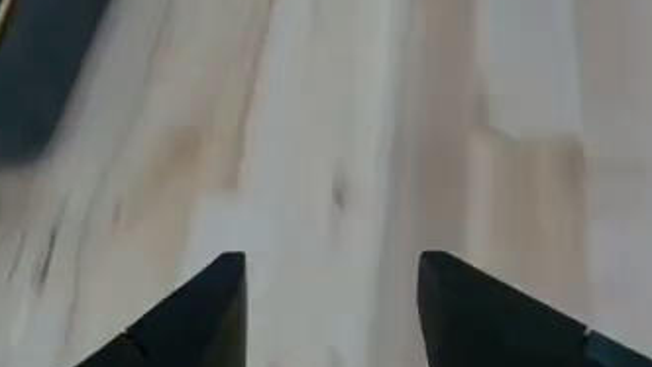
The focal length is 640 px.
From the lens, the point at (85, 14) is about 0.37 m away.
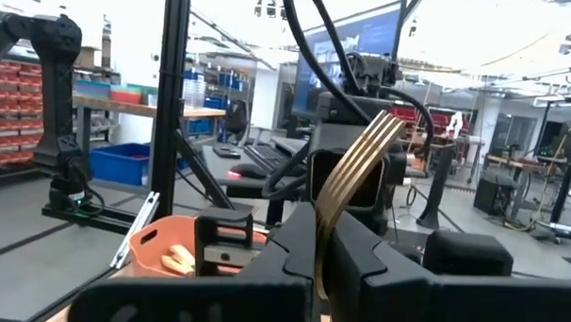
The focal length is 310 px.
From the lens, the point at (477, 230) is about 3.48 m away.
